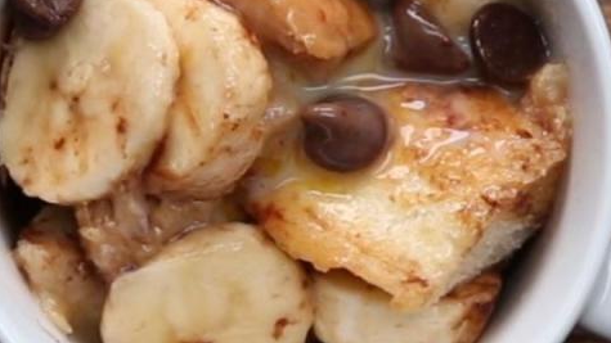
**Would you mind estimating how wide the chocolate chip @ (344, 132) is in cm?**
1.1 cm

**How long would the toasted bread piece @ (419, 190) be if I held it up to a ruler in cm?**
4.1 cm

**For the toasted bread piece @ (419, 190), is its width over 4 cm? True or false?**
false

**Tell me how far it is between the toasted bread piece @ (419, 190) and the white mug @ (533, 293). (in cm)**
2.0 cm

